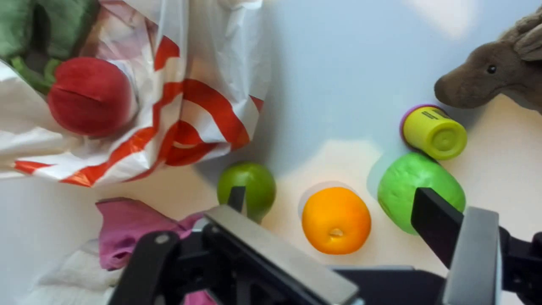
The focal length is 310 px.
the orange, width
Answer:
76 millimetres
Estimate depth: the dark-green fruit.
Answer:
323 millimetres
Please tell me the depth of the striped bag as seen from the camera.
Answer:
309 millimetres
